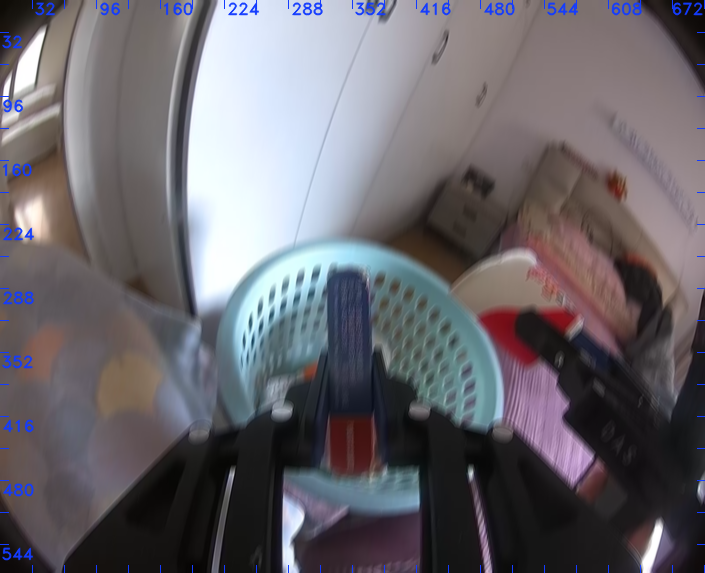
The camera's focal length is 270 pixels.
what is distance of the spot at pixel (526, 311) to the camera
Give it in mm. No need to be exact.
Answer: The depth at the spot at pixel (526, 311) is 125 millimeters.
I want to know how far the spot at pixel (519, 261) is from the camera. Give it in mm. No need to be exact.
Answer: The distance between the lens and the spot at pixel (519, 261) is 150 millimeters.
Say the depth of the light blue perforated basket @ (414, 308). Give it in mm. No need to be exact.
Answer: The camera sees the light blue perforated basket @ (414, 308) at a depth of 332 millimeters.
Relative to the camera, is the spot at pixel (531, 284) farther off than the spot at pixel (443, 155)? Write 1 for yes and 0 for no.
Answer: 0
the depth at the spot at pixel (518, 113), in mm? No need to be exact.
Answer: The spot at pixel (518, 113) sits 1385 millimeters from the camera.
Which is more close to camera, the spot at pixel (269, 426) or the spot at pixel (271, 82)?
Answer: For the spot at pixel (269, 426) versus the spot at pixel (271, 82), closer to the camera is the spot at pixel (269, 426).
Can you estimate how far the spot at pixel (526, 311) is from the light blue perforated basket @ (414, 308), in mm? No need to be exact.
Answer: The spot at pixel (526, 311) lies at a distance from the light blue perforated basket @ (414, 308) of about 209 millimeters.
